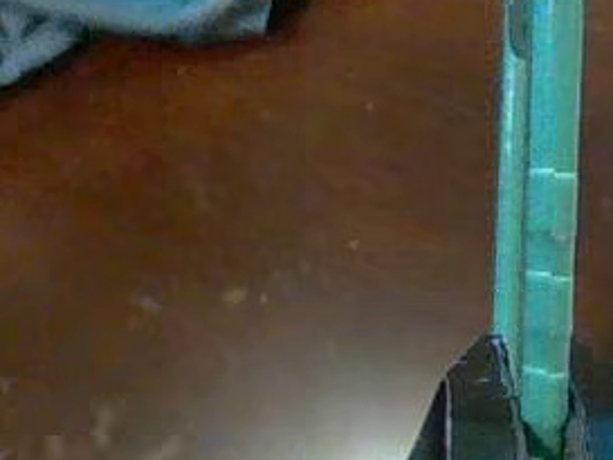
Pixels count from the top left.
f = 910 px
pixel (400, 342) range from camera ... 0.22 metres.
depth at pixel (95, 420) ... 0.22 metres.
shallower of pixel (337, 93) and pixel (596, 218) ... Pixel (596, 218).
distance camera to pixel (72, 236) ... 0.27 metres.
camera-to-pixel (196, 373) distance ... 0.23 metres.
